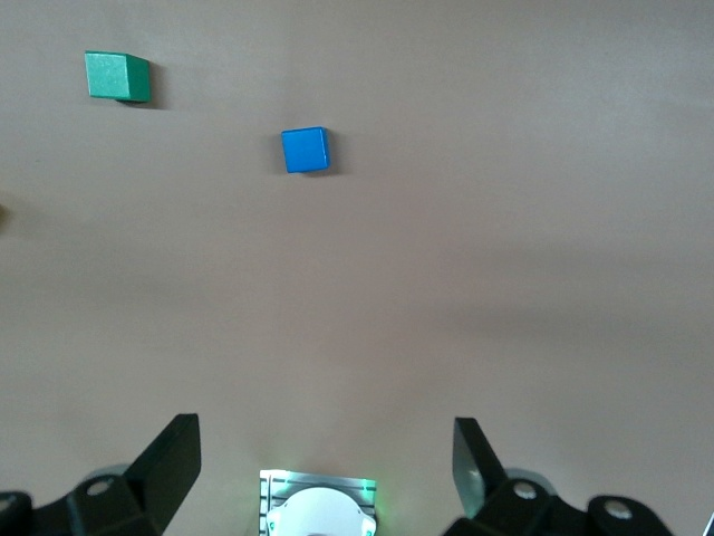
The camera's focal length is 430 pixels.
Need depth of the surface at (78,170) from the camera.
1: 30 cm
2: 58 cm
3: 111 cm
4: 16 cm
2
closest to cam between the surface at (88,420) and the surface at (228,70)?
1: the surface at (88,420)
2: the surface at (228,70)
2
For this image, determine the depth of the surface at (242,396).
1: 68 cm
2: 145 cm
1
